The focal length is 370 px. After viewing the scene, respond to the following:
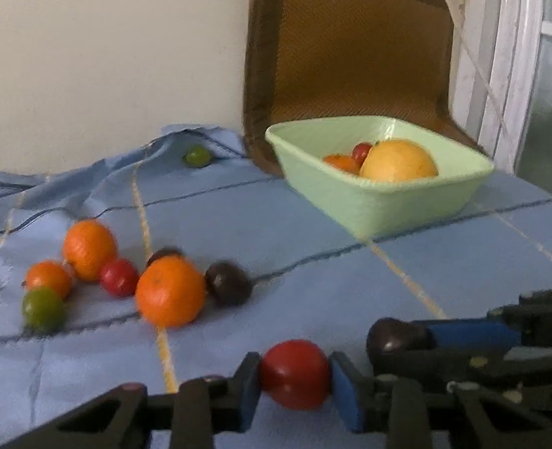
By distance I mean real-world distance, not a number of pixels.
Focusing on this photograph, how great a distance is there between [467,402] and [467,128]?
2.189 ft

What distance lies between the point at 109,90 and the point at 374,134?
1.040ft

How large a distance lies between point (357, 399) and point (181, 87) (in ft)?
1.387

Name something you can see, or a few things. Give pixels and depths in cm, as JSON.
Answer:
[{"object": "green fruit", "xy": [43, 309], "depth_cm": 17.8}, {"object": "dark fruit", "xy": [228, 284], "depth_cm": 19.9}, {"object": "red fruit", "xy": [295, 374], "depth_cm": 13.0}, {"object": "pale green bowl", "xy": [391, 200], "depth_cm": 25.0}, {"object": "large yellow fruit", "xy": [398, 162], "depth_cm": 26.3}]

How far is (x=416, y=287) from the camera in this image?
8.79 inches

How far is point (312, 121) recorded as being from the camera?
0.383 m

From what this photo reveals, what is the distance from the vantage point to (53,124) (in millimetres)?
375

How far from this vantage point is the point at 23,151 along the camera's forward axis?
36.9 centimetres

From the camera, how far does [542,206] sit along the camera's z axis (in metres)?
0.358

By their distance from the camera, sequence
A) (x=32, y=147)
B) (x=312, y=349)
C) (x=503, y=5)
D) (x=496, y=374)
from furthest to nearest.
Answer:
(x=503, y=5)
(x=32, y=147)
(x=312, y=349)
(x=496, y=374)

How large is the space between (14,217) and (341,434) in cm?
36.6

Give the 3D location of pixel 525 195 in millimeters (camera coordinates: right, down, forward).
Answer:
(305, -46, 382)

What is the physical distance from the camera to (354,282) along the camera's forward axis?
0.228 meters

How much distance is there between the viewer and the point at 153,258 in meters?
0.219

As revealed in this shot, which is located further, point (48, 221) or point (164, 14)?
point (164, 14)

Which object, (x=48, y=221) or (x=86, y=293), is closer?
(x=86, y=293)

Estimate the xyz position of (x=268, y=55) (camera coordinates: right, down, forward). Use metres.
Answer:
(-0.012, -0.213, 0.432)

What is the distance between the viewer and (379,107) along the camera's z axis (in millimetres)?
541
